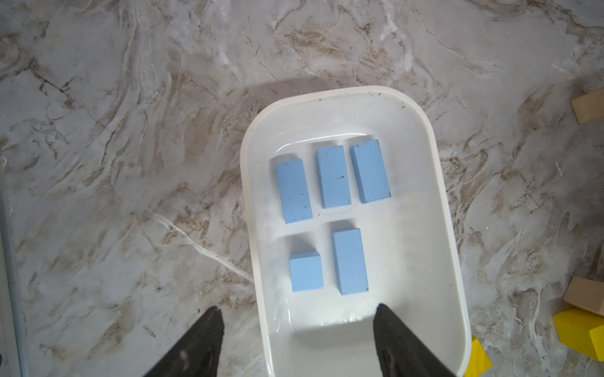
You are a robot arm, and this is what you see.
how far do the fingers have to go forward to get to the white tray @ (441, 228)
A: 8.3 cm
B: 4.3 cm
A
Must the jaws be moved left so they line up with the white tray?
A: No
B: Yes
A
